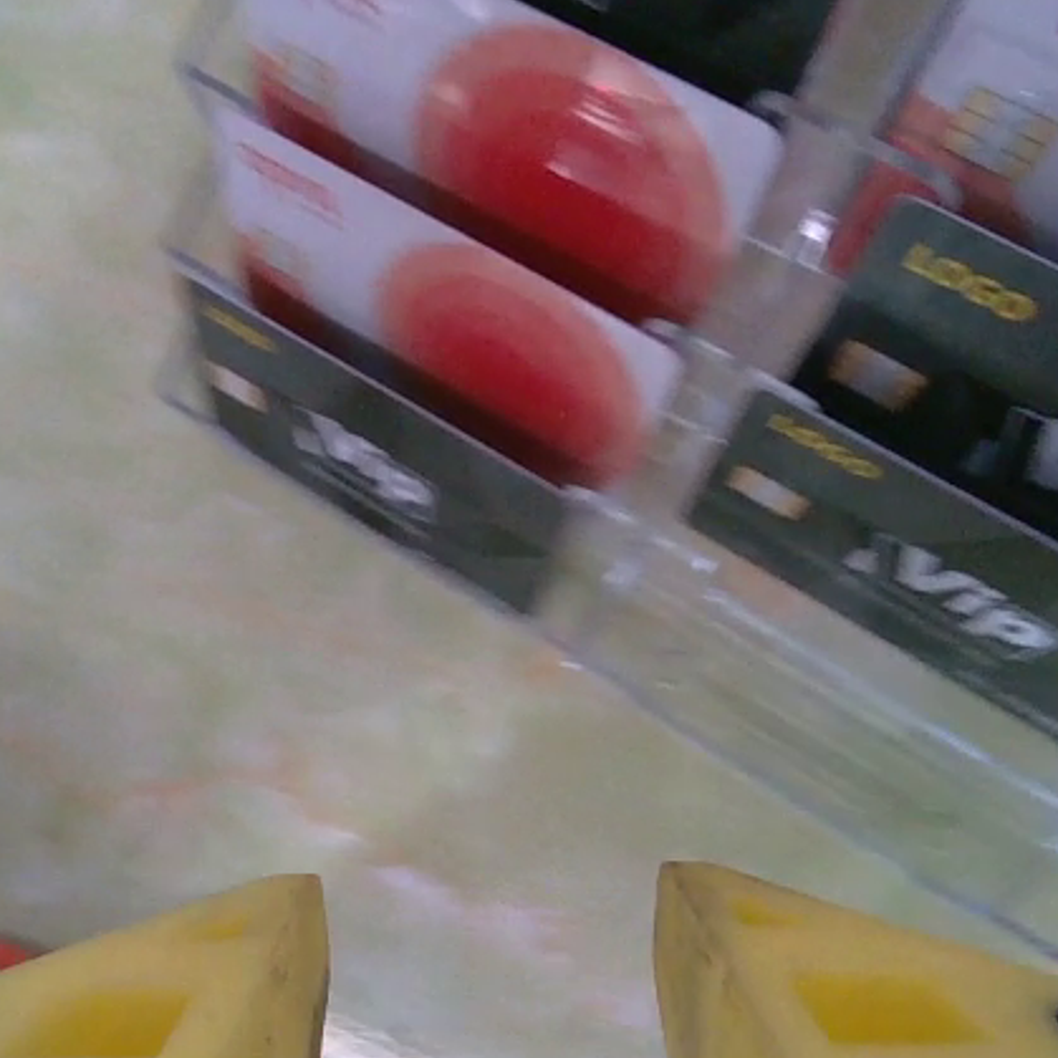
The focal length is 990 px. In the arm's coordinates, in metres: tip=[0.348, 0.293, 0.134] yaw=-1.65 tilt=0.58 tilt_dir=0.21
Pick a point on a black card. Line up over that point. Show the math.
Black card: at (978, 594)
Where the gripper would land: (594, 766)
Gap right in the image: about 0.063 m
Gap up in the image: about 0.031 m
Image right, in the arm's axes = (cos(yaw), sin(yaw)) = (cos(-1.65), sin(-1.65)) = (-0.079, -0.997)
Image up, in the arm's axes = (-sin(yaw), cos(yaw)) = (0.997, -0.079)
Move = gap right * image right + gap up * image up = 0.063 * (-0.079, -0.997) + 0.031 * (0.997, -0.079) = (0.026, -0.065) m
Goal = tip + move = (0.348, 0.293) + (0.026, -0.065) = (0.374, 0.228) m
Length of the move = sqrt(0.026^2 + (-0.065)^2) = 0.070 m
Already lined up (within 0.02 m)? 0.070 >= 0.02, so no
